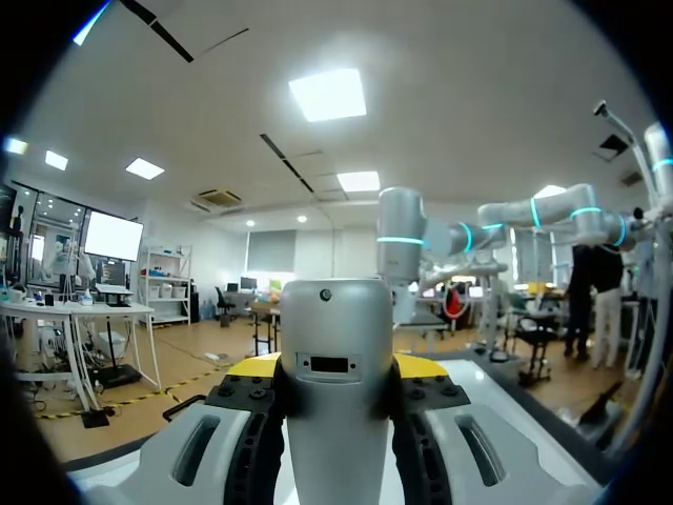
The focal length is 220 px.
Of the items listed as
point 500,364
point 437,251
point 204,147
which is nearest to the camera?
point 437,251

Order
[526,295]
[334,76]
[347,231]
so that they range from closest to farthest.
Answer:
1. [334,76]
2. [526,295]
3. [347,231]

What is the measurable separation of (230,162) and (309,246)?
9.824 feet

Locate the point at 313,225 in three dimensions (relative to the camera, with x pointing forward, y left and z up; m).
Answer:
(5.287, 0.672, 0.835)

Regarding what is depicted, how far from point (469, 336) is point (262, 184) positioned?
4581 millimetres

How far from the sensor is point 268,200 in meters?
4.082

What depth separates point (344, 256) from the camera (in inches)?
203.14

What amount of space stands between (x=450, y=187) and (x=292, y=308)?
12.825 feet

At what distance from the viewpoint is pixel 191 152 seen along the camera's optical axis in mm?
2165

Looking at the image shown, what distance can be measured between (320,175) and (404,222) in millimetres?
3049

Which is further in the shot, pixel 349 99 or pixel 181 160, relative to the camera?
pixel 181 160

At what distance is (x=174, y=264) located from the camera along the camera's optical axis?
3.923 meters

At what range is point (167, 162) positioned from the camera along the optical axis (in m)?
2.241

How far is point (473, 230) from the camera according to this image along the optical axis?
627mm

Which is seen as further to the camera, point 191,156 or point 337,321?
point 191,156

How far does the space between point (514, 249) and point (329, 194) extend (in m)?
4.183

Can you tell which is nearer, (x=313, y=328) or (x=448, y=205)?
(x=313, y=328)

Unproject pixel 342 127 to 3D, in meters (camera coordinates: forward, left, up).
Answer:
(2.100, -0.004, 1.429)

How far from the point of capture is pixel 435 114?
68.46 inches

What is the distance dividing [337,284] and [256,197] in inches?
169.44

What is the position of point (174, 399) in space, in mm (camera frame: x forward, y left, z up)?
(1166, 1382, -1144)

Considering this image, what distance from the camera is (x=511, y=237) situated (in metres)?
4.007

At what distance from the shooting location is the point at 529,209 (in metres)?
0.538
